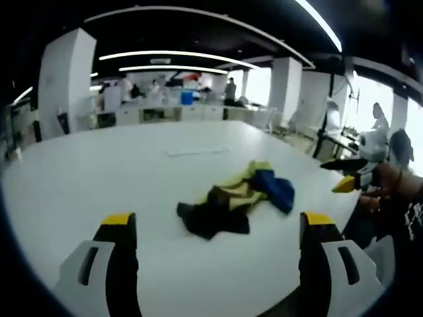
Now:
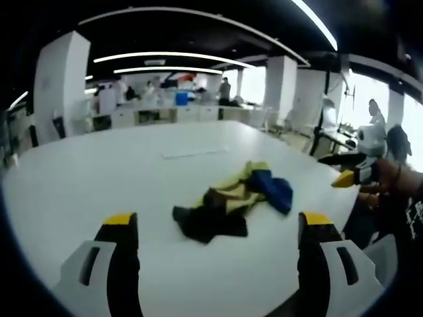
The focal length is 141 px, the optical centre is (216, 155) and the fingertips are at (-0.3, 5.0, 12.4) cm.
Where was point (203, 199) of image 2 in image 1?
[207, 196]
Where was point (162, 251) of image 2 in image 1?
[166, 246]
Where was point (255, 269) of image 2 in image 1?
[256, 266]
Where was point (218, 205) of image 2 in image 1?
[222, 202]
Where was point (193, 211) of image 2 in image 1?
[197, 208]
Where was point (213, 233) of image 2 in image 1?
[216, 229]
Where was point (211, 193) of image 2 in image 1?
[215, 190]
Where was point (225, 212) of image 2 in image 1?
[228, 209]
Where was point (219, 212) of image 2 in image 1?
[222, 209]
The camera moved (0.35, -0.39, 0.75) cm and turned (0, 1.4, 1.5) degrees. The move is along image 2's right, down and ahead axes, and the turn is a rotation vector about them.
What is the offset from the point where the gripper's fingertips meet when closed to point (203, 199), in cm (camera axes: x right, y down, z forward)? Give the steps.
Same point in image 1: (207, 196)
Lens distortion: small
Without the rotation = (207, 196) rotated by (0, -1.4, -1.5) degrees = (205, 196)
Shift in y = 196 − 199 = -3 px, too small to triangulate
Depth ≈ 29.6 cm
Right of the camera ≈ -3.0 cm
Down from the camera ≈ 9.8 cm
Offset = (right, down, depth) − fingertips = (-3.0, 9.8, 29.6) − (-0.3, 5.0, 12.4) = (-2.7, 4.8, 17.2) cm
Between the fingers? no
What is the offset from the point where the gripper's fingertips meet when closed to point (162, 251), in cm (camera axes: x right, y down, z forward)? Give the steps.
Same point in image 1: (166, 246)
Lens distortion: too large to triangulate
Depth ≈ 20.0 cm
Right of the camera ≈ -9.9 cm
Down from the camera ≈ 17.9 cm
Offset = (right, down, depth) − fingertips = (-9.9, 17.9, 20.0) − (-0.3, 5.0, 12.4) = (-9.6, 12.9, 7.6) cm
Between the fingers? no
